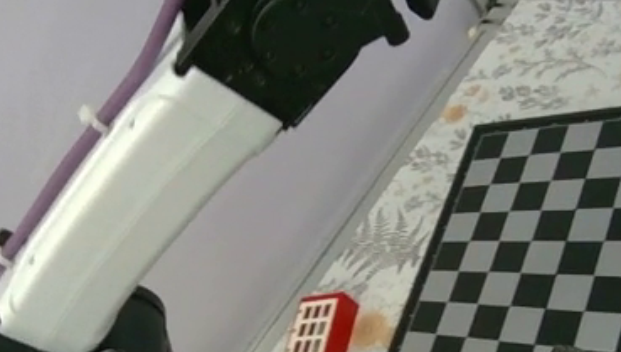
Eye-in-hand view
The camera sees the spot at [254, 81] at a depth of 0.307 metres.
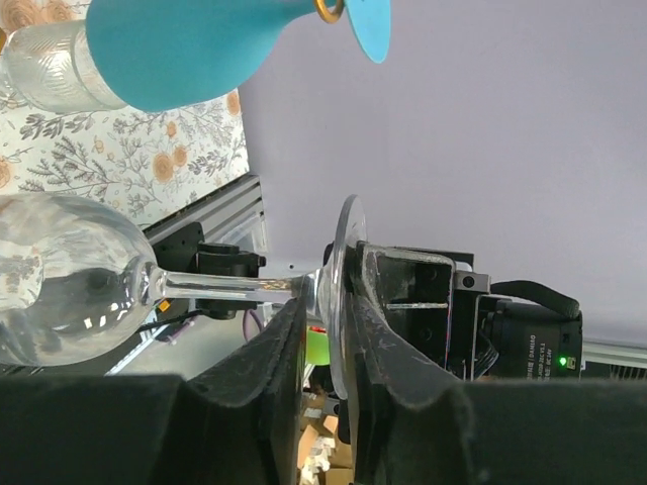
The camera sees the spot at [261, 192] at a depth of 0.856 metres.
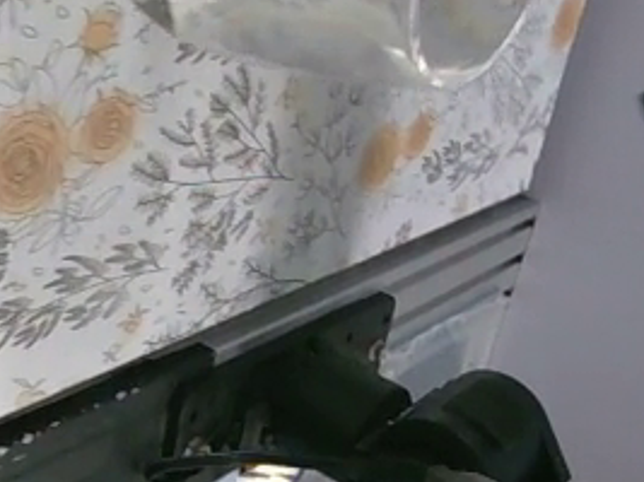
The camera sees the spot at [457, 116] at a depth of 0.652 metres.
